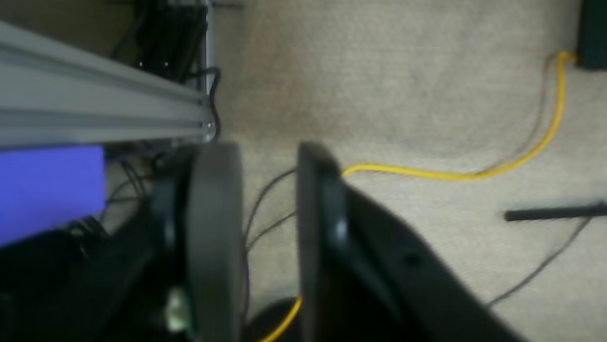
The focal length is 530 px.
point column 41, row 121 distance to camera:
28 cm
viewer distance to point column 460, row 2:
83 cm
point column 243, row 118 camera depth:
83 cm
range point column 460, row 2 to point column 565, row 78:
20 cm
